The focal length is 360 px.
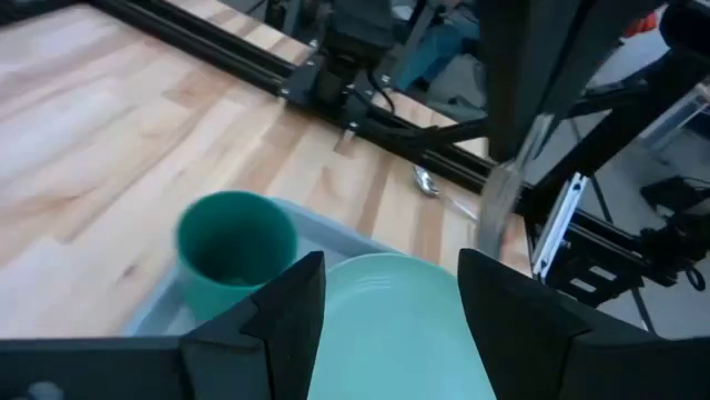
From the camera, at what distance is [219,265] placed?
0.30m

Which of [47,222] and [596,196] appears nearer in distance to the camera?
[47,222]

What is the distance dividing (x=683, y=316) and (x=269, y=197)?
243.5 cm

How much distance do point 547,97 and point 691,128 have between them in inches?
181.12

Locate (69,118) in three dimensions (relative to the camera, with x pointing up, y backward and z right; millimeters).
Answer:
(90, -374, -304)

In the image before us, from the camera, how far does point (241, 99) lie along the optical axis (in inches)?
19.74

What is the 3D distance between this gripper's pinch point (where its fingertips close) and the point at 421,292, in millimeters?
289

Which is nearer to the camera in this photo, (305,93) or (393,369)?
(393,369)

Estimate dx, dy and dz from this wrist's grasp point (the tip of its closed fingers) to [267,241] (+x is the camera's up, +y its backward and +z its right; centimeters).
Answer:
(-1.1, -17.1, -8.1)

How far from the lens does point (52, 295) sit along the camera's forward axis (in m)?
0.27

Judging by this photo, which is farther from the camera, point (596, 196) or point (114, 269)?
point (596, 196)

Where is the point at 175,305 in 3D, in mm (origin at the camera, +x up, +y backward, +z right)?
(-82, -290, -148)

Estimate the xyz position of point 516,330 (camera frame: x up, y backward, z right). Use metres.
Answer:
(-0.026, -0.073, 0.033)

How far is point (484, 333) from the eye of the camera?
8.8 centimetres

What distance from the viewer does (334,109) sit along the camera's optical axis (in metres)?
0.53

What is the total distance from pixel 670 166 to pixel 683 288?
1.96 metres

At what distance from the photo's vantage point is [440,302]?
383mm

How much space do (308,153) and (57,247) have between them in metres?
0.28

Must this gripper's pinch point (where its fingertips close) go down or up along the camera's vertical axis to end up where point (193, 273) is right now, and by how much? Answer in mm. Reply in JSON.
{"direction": "down", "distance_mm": 23}

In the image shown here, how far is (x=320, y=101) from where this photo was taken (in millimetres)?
529

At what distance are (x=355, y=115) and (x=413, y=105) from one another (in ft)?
0.59

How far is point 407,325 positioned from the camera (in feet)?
1.18

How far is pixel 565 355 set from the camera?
0.194ft

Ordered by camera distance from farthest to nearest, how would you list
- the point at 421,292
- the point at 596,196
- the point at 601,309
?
the point at 596,196, the point at 601,309, the point at 421,292

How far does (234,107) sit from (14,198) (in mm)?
255

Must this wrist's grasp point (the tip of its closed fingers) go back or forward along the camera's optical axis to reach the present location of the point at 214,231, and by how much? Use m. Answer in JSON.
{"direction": "forward", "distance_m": 0.162}

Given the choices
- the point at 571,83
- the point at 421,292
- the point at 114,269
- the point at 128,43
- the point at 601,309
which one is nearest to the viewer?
the point at 571,83
